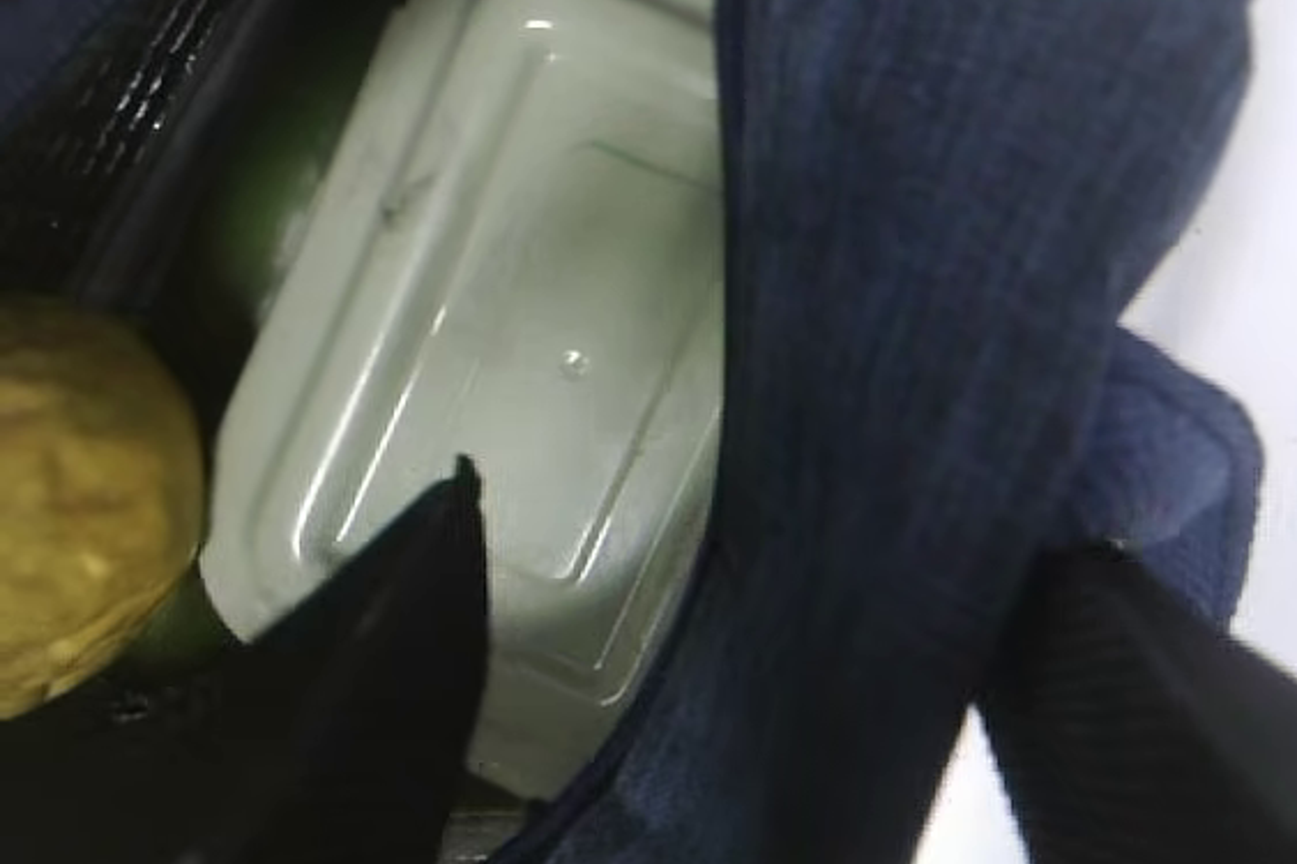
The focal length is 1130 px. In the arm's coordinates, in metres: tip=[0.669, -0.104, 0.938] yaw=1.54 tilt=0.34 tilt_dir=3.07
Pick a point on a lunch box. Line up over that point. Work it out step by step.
Lunch box: at (510, 335)
Spot straight below the gripper: (719, 441)
Offset right in the picture ≈ -0.033 m
Offset up in the picture ≈ 0.018 m
Picture right, in the arm's axes = (cos(yaw), sin(yaw)) = (cos(1.54), sin(1.54)) = (0.031, 1.000)
Picture up, in the arm's axes = (-sin(yaw), cos(yaw)) = (-1.000, 0.031)
Move = offset right × picture right + offset up × picture up = -0.033 × (0.031, 1.000) + 0.018 × (-1.000, 0.031) = (-0.019, -0.032) m
New position = tip + move = (0.669, -0.104) + (-0.019, -0.032) = (0.650, -0.136) m
Length of the move = √((-0.019)² + (-0.032)²) = 0.037 m
Lined up to begin with (within 0.02 m)? 0.037 ≥ 0.02, so no
